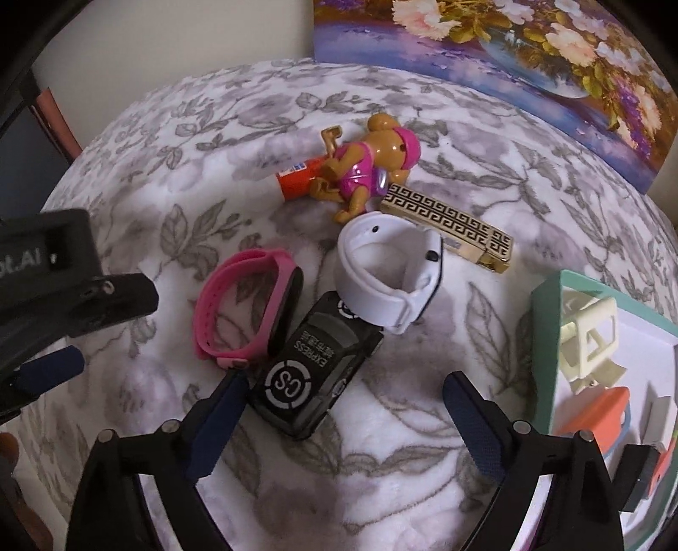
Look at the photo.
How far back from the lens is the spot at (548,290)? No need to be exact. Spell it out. One hundred seven millimetres
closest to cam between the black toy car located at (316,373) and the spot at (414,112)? The black toy car located at (316,373)
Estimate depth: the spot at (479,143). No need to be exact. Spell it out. One hundred seventy millimetres
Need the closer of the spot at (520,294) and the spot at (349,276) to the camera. The spot at (349,276)
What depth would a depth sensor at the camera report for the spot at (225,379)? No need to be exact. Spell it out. Ninety-five millimetres
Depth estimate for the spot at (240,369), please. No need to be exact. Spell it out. One hundred four millimetres
